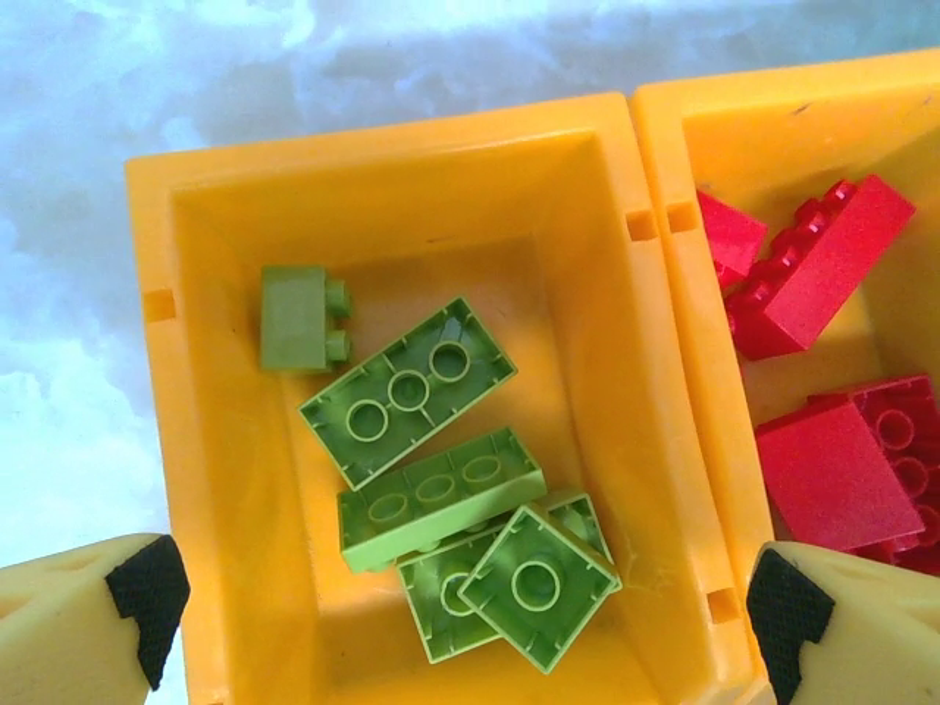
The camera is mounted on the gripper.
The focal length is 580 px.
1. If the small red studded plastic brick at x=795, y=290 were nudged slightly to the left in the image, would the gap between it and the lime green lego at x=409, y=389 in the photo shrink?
yes
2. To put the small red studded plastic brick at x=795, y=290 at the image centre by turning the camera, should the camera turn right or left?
right
